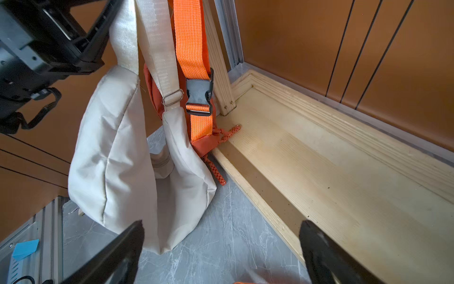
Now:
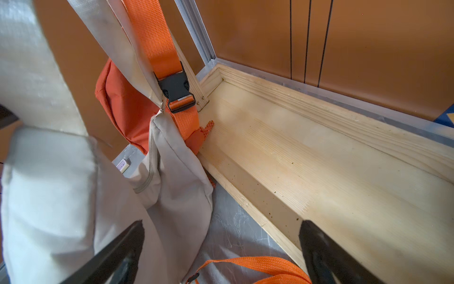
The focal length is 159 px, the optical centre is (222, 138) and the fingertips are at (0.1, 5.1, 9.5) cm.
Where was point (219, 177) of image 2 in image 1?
[247, 187]
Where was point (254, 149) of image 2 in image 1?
[285, 165]
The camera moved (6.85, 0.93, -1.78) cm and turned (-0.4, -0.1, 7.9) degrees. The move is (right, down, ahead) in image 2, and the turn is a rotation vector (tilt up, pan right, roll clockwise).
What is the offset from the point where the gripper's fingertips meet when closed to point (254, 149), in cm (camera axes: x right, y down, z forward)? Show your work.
Same point in image 1: (285, 165)
Lens distortion: small
Without the rotation = (285, 165) rotated by (0.4, 0.1, -7.9) degrees = (288, 155)
Shift in x = 288 − 254 = 34 px
Pixels from centre = 288 − 222 = 66 px
Depth = (focal length × move right − pixels from centre × move ahead) ÷ shift = (159 × 6.85 − 66 × (-1.78)) ÷ 34 = (1089.15 − (-117.48)) ÷ 34 = 1206.63 ÷ 34 = 35.5 cm
Right of the camera ≈ 7.3 cm
Down from the camera ≈ 2.2 cm
Offset = (right, down, depth) − fingertips = (7.3, 2.2, 35.5) − (0.1, 5.1, 9.5) = (7.2, -2.9, 26.0) cm
Between the fingers? no
